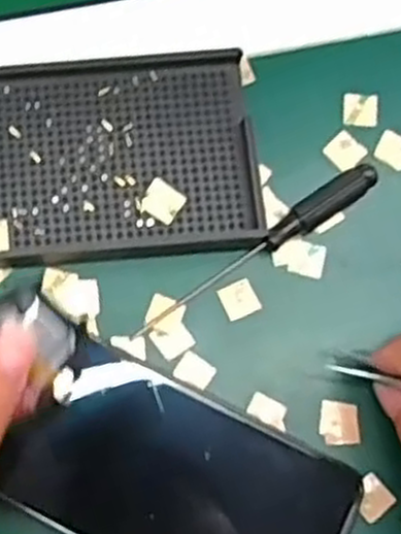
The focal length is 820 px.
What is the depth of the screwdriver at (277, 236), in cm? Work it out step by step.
Edge pixels: (131, 338), (375, 169)
Physical size across the view ≈ 13.4 cm
Size in the image = √((375 - 131)² + (338 - 169)²) = 297 px
Distance = focal length · physical size / size in the image = 820 · 13.4 / 297 = 37.0 cm
